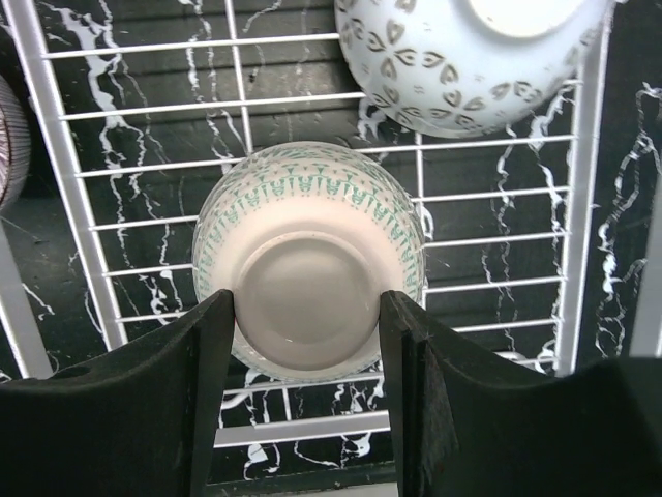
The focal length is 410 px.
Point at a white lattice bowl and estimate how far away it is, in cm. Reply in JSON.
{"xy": [308, 230], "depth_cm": 14.3}
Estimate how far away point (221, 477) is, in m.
0.311
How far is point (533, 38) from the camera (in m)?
0.140
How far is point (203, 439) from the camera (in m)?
0.101
